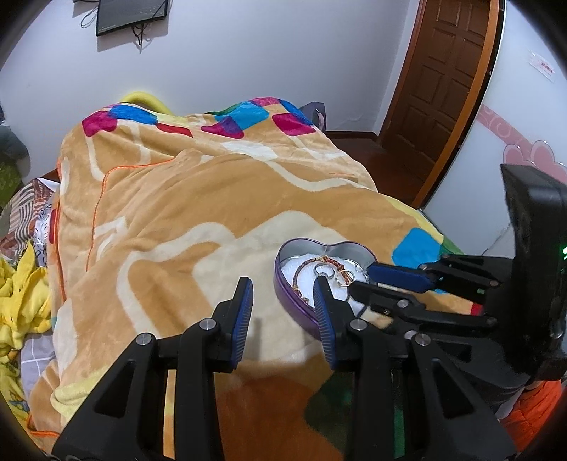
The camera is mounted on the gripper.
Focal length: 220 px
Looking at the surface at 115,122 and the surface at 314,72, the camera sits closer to the surface at 115,122.
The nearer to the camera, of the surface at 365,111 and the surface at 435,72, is the surface at 435,72.
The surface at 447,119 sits 1.21 m from the camera.
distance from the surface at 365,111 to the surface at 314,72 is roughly 0.74 m
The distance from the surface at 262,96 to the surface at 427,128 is 1.37 m.
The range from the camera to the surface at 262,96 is 1.27 m.
